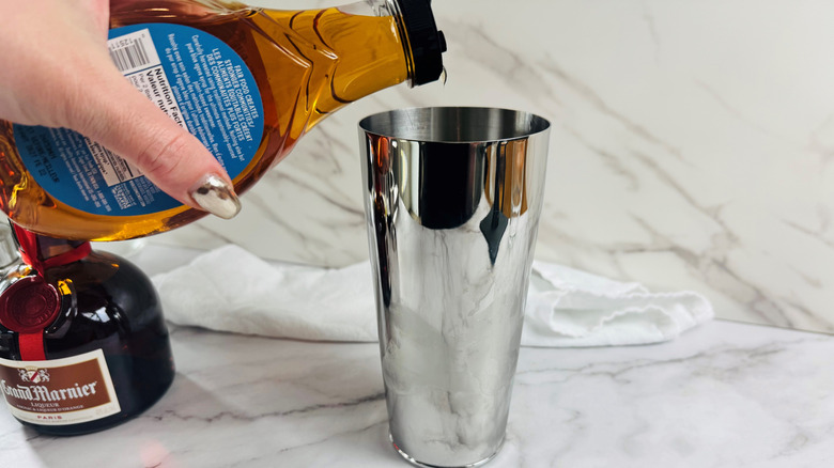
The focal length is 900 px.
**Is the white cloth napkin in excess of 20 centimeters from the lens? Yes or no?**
Yes

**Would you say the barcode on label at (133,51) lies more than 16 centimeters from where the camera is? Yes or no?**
Yes

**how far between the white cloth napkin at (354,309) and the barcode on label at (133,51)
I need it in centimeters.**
23.7 centimeters

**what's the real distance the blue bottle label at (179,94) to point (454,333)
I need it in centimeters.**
15.3 centimeters

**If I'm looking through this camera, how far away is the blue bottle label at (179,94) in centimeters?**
36.3 centimeters

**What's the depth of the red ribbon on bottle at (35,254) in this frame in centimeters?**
43.6 centimeters

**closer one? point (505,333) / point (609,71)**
Point (505,333)

